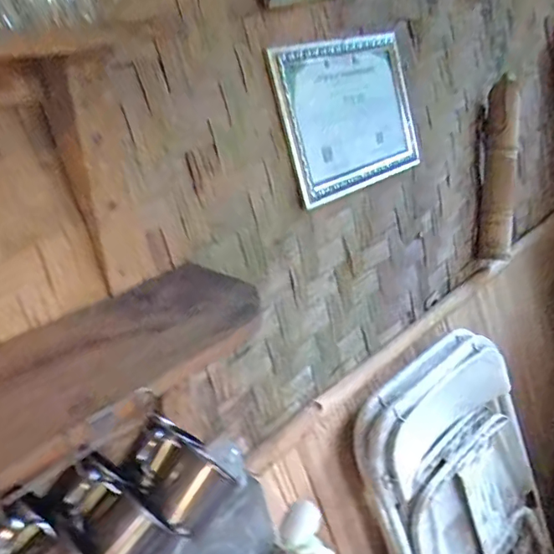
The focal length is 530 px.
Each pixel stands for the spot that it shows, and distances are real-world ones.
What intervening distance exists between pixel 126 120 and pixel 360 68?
1.617 ft

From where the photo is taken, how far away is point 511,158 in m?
1.361

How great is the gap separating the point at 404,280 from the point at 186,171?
1.903 ft

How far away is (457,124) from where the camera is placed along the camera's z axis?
1248 millimetres

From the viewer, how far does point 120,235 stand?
668mm

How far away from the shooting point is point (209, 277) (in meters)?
0.673

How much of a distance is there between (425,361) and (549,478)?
76.7 centimetres

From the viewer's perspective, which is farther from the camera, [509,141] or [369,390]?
[509,141]

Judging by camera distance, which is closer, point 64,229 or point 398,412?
point 64,229

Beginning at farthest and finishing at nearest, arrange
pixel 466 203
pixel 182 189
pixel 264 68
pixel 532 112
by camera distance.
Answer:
pixel 532 112, pixel 466 203, pixel 264 68, pixel 182 189

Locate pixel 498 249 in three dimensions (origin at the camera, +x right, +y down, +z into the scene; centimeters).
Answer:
(55.3, -6.8, 131.5)

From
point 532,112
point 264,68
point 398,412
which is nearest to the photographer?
point 264,68

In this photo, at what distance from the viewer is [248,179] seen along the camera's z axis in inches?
31.84

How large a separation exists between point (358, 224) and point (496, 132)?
593mm

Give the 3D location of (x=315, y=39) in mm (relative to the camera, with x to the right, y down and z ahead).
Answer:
(68, -416, 923)

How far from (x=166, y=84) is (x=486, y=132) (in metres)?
0.923

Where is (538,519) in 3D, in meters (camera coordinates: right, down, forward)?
(0.592, 0.548, 1.190)

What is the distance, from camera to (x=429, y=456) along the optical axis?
1081mm

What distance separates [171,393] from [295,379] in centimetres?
26.2

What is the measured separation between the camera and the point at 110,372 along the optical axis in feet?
1.686

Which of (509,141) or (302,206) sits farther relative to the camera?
(509,141)

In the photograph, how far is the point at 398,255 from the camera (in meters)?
1.107

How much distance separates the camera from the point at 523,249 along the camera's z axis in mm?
1392
